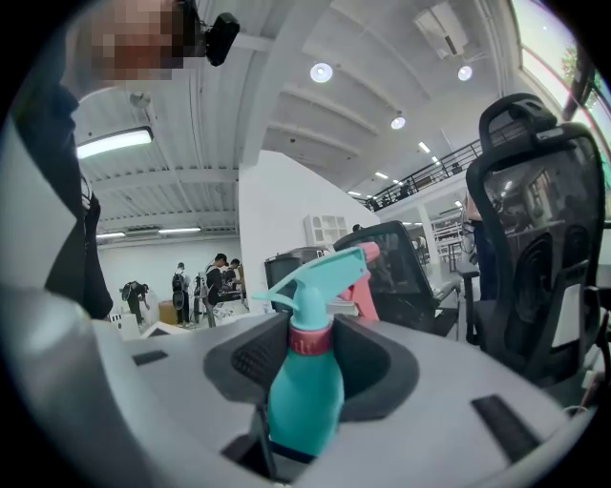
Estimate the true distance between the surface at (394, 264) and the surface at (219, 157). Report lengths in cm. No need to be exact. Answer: 262 cm
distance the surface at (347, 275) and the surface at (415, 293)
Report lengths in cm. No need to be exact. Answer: 62 cm
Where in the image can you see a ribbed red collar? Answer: (309, 339)
